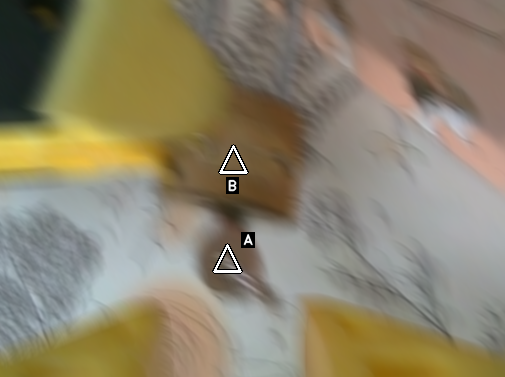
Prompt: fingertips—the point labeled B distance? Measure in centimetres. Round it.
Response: Something like 3 cm.

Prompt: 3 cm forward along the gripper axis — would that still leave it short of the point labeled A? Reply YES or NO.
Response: NO

